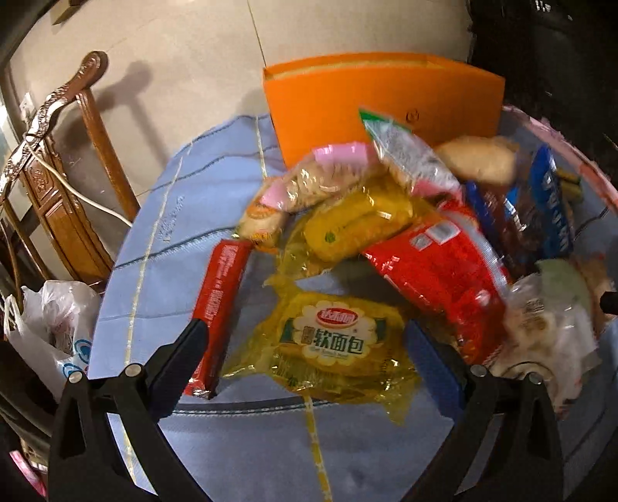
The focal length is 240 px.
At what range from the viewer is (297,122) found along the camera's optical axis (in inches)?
8.70

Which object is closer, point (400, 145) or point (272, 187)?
point (400, 145)

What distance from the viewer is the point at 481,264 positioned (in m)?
0.113

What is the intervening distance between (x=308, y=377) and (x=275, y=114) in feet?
0.755

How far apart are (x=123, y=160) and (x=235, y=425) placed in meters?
0.629

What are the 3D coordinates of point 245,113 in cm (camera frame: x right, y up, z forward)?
(-12.9, 30.2, 43.2)

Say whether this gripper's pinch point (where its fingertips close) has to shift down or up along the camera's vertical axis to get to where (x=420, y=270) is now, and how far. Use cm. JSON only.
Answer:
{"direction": "up", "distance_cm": 2.6}

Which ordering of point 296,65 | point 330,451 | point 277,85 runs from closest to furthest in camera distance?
point 330,451, point 277,85, point 296,65

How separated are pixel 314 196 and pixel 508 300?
0.480 ft

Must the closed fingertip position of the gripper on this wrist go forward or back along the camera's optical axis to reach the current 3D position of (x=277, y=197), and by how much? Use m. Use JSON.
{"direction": "forward", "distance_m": 0.062}

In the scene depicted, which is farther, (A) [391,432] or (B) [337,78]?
(B) [337,78]

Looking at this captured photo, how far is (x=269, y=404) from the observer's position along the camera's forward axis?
0.125 meters

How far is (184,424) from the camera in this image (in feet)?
0.390

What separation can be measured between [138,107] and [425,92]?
1.800 feet

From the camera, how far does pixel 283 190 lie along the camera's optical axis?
188 mm

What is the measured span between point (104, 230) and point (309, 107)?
764 mm

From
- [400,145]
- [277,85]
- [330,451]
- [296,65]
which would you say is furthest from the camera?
[296,65]

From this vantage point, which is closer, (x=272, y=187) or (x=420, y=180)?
(x=420, y=180)

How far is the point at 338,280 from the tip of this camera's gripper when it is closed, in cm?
5.0

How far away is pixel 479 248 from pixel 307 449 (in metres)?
0.157

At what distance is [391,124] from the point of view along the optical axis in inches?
5.30

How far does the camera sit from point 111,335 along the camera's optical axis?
0.174 meters

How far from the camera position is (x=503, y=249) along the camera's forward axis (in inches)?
4.91

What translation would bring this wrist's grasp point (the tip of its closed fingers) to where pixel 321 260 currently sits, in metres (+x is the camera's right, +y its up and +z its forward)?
(0.010, 0.031, 0.018)

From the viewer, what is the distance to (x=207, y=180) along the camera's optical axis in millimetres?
304

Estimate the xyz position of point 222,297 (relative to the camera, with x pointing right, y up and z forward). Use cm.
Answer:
(-5.7, -2.9, 15.4)

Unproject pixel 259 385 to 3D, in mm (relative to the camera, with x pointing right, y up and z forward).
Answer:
(-30, -83, 134)
